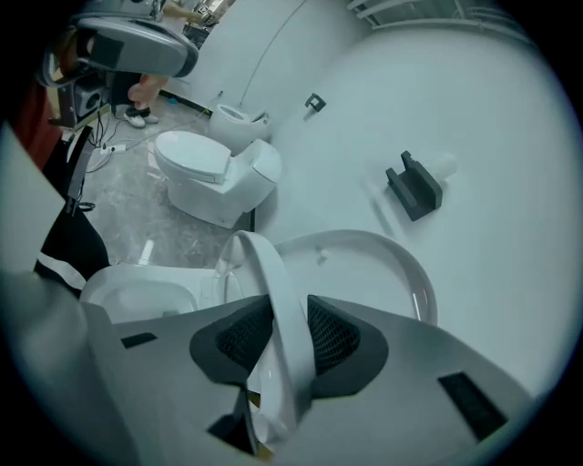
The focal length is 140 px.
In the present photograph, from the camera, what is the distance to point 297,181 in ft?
2.680

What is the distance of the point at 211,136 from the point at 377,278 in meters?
1.704

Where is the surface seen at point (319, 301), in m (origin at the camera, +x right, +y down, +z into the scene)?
(0.020, 0.051, 0.093)

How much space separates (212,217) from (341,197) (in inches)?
33.08

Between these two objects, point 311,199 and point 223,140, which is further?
point 223,140

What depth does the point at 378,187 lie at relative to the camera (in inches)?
16.85

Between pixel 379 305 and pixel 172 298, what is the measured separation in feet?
2.130

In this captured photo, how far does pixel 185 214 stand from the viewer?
826 mm

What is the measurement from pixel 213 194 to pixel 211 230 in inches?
13.42

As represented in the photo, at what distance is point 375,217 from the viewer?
0.412m

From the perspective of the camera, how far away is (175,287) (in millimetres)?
339

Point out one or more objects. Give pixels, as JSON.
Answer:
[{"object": "toilet seat", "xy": [269, 274]}]

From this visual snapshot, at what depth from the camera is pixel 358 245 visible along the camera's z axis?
0.249 m

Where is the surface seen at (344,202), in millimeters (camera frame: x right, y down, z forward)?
(208, -115, 521)

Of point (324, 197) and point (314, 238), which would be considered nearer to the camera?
point (314, 238)

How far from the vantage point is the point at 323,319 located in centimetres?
8.2

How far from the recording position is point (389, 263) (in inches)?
8.23

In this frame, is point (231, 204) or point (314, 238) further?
point (231, 204)
